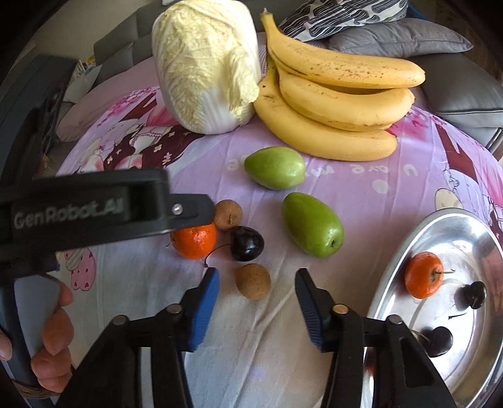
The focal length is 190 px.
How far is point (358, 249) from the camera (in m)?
0.139
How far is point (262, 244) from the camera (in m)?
0.148
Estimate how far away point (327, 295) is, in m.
0.085
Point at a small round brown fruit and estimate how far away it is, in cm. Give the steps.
Location: (252, 276)
Edge pixels: (237, 287), (269, 276)
Size in the image = sqrt((269 - 237)**2 + (287 - 276)**2) = 34 px
Actual size ~ 2.4 cm
Distance = focal length * actual size / size in the image = 190 * 2.4 / 34 = 13.4 cm
